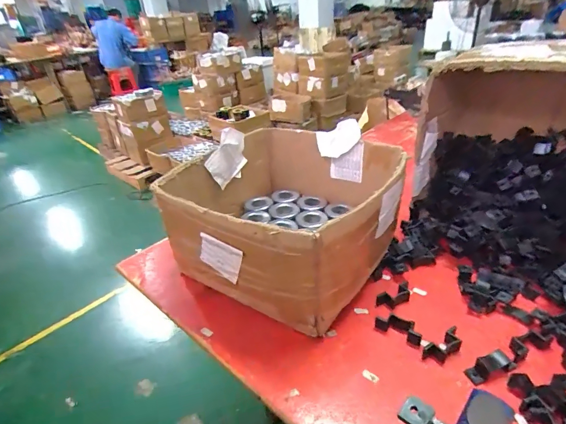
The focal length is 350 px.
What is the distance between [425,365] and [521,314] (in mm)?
174

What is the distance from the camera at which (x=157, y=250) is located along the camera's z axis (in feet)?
2.302

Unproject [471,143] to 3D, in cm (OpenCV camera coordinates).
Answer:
(37.1, -13.5, 68.3)

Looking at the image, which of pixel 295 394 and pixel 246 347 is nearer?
pixel 295 394

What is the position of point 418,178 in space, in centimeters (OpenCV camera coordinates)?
(27.3, -6.7, 70.1)

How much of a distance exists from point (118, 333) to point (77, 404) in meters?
0.325

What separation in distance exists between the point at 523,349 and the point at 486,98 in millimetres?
457

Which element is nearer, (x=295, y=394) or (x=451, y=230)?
(x=295, y=394)

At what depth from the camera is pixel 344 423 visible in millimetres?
395

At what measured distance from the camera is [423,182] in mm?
711

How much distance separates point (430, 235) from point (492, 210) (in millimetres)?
108

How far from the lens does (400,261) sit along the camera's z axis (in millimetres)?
614

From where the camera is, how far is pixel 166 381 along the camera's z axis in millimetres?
1433

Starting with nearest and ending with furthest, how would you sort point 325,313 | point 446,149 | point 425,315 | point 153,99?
point 325,313 → point 425,315 → point 446,149 → point 153,99

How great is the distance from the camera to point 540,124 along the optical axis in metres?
0.637

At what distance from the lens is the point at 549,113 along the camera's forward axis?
62.7 cm

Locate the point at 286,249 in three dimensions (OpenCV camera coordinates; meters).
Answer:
(0.004, 0.046, 0.426)

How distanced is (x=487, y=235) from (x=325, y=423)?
1.310 ft

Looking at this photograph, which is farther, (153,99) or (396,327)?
(153,99)

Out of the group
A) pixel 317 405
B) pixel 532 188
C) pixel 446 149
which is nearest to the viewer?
pixel 317 405

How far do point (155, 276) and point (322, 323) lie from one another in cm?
33.6

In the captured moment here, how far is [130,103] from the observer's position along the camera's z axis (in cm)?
257.8

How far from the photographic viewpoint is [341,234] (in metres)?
0.429
